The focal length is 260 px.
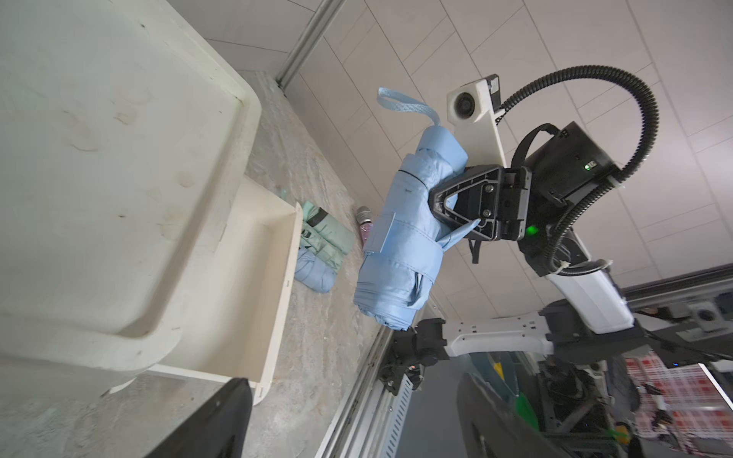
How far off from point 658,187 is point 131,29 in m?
0.956

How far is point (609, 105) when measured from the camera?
553 millimetres

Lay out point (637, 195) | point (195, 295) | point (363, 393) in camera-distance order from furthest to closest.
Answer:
point (637, 195)
point (363, 393)
point (195, 295)

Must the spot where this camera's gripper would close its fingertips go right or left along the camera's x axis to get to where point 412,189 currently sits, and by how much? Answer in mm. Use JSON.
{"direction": "right", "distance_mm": 48}

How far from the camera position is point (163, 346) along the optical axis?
14.7 cm

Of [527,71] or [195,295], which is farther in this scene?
[527,71]

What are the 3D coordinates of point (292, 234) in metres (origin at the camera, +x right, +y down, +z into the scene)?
(-0.096, -0.008, 0.386)

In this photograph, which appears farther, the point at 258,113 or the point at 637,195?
the point at 637,195

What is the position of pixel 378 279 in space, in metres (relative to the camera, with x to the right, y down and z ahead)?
(0.018, 0.029, 0.198)

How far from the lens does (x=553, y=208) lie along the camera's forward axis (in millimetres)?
317

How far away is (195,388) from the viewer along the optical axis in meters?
0.352

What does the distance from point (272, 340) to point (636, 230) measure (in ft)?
2.863

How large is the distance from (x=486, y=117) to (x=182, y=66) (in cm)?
29.1

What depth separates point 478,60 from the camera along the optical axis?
606mm

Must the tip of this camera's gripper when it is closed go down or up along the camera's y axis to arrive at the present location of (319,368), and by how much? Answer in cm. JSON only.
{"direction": "down", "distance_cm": 18.4}

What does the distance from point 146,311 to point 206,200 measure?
8.8 cm

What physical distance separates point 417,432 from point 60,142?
753 millimetres

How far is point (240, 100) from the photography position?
0.267m

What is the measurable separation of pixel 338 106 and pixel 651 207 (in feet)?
2.731

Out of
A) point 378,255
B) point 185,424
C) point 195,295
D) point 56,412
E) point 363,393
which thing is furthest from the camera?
point 363,393

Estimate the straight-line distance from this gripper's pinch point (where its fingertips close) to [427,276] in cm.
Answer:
13.0

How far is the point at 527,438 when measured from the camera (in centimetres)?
6.2

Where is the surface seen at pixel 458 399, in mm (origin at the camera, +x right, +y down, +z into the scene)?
(37, 54, 93)

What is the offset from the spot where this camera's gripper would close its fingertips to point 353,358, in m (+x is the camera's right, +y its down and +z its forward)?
(-0.006, 0.195, 0.476)

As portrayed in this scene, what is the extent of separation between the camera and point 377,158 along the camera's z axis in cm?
80.0

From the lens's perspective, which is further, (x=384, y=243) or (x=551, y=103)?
(x=551, y=103)

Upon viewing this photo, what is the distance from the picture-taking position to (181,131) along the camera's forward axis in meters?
0.213
